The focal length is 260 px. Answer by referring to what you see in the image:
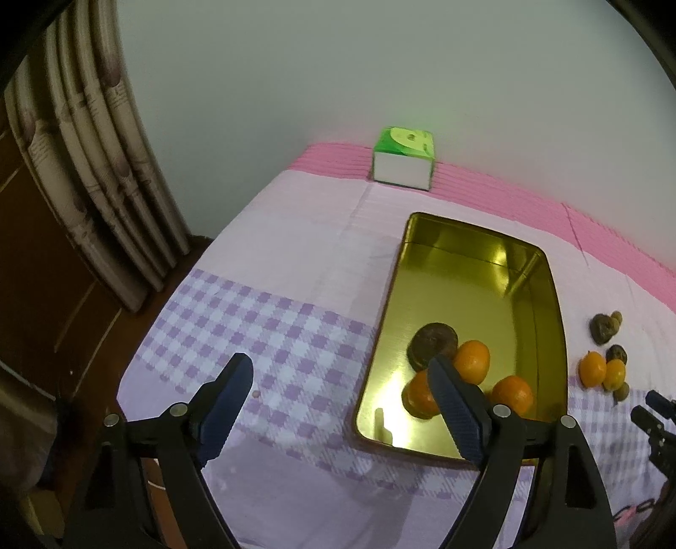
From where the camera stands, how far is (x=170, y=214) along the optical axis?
85.2cm

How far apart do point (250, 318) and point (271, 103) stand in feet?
1.598

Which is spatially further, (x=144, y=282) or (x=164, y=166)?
(x=144, y=282)

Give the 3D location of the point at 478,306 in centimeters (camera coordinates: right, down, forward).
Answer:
(14.9, 2.2, 24.9)

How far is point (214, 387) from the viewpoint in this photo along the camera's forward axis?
0.263 ft

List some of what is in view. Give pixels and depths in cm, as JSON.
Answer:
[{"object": "gold-lined tin", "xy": [549, 321], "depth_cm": 19.8}, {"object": "green tissue box", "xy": [404, 158], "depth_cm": 35.2}]

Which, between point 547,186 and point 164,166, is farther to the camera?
point 164,166

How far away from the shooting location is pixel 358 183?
0.394 m

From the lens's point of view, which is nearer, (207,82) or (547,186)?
(547,186)

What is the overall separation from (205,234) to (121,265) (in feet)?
1.249

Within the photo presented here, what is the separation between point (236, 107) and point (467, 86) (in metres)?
0.508

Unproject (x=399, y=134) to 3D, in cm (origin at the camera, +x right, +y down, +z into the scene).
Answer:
(10.4, -25.9, 38.3)

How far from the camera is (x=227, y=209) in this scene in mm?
791

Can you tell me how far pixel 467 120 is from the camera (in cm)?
36.3

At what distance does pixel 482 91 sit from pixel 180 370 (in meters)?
0.597

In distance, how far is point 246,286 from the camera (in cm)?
27.4

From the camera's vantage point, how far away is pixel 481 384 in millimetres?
199

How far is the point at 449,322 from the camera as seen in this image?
0.785 ft
